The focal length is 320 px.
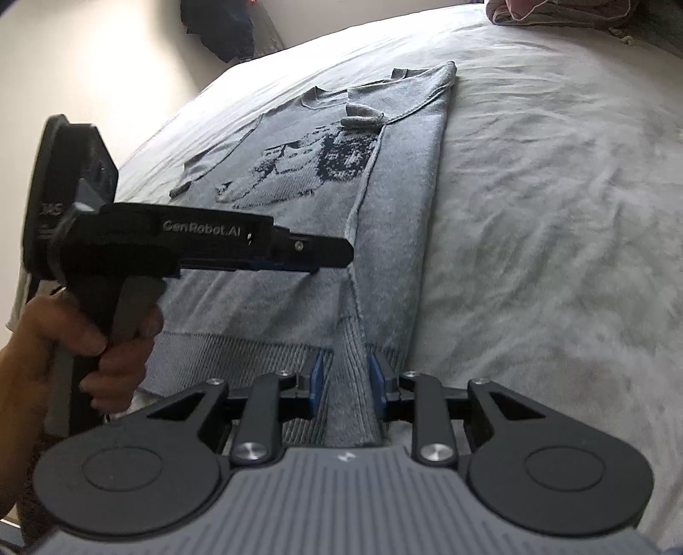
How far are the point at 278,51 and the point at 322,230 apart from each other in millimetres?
2730

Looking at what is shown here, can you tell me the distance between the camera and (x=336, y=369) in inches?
6.28

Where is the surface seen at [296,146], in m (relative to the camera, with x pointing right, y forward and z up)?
(-0.066, 0.400, 0.186)

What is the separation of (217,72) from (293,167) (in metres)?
2.440

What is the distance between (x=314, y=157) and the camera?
0.350m

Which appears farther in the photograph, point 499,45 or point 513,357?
point 499,45

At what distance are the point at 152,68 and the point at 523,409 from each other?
8.350 ft

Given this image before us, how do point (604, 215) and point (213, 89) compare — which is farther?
point (213, 89)

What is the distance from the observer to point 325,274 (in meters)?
0.227

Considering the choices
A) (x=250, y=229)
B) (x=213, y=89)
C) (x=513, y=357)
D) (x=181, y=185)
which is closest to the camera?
(x=250, y=229)

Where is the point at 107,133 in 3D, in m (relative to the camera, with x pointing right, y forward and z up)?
(-1.456, 1.363, 0.920)

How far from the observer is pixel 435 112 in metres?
0.319

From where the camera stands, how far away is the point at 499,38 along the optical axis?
0.455m

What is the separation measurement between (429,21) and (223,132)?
0.807 meters

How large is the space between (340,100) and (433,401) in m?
0.511

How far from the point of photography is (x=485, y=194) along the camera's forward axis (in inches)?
8.69

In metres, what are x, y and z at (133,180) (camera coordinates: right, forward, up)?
(-0.649, 0.775, 0.316)

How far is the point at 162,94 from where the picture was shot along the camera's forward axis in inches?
65.19

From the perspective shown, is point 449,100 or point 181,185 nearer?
point 449,100

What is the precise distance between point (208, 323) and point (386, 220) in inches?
6.63

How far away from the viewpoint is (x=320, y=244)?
0.532ft

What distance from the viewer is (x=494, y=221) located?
0.662ft

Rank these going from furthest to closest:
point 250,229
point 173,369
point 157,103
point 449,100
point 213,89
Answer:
point 157,103 → point 213,89 → point 449,100 → point 173,369 → point 250,229
